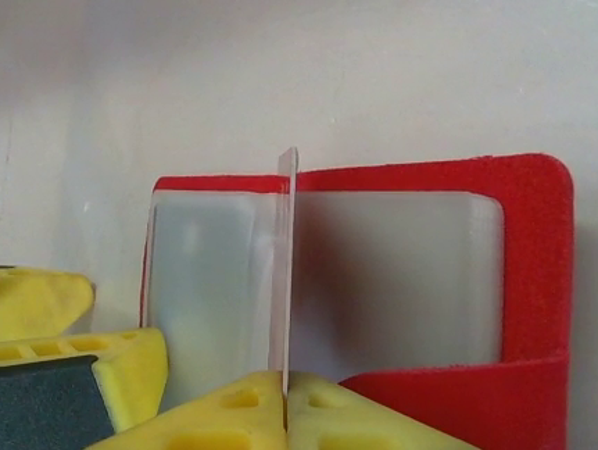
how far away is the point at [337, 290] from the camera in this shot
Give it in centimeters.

Its depth is about 11.9 cm.

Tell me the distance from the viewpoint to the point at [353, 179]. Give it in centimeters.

It's 12.2 cm away.

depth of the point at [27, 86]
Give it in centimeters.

Looks like 37.0 cm.

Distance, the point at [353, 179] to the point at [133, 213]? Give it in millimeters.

Around 132 mm, point to point.

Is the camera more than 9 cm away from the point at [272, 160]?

yes

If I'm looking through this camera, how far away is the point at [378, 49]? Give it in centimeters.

Looks like 13.5 cm.

